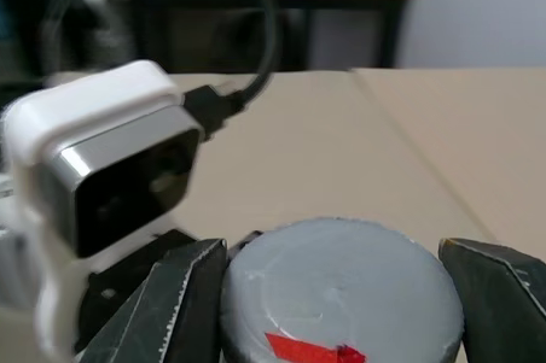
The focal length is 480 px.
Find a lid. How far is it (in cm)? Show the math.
Pixel: (337, 314)
Endpoints: (221, 322), (463, 322)
Size in pixels = 463 − 221 = 242 px
True size ≈ 4.3 cm
Depth = focal length × true size / size in pixels = 480 × 4.3 / 242 = 8.5 cm
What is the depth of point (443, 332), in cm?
8.2
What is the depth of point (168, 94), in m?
0.133
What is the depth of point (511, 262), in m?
0.078
